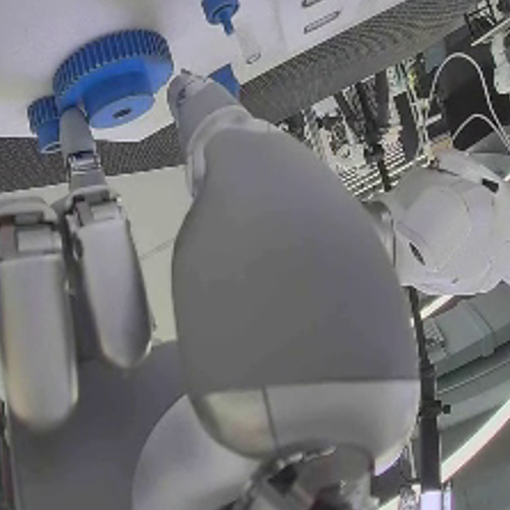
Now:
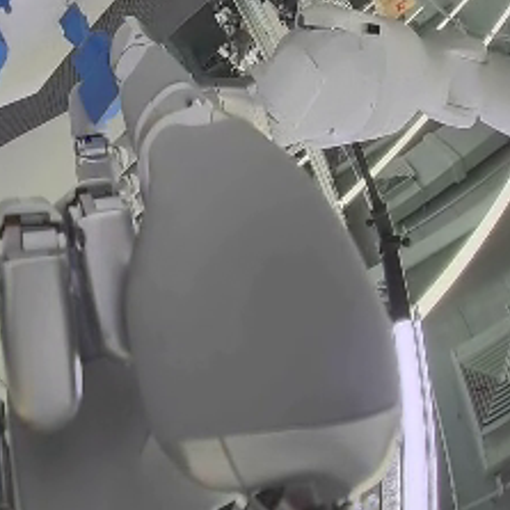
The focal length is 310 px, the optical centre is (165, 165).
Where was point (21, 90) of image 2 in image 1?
[130, 135]
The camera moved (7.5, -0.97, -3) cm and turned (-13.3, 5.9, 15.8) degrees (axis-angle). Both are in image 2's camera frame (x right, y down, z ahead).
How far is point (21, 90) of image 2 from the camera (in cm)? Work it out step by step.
Match in image 1: (130, 135)
Lens distortion: too large to triangulate
Depth by eye ≈ 29.8 cm
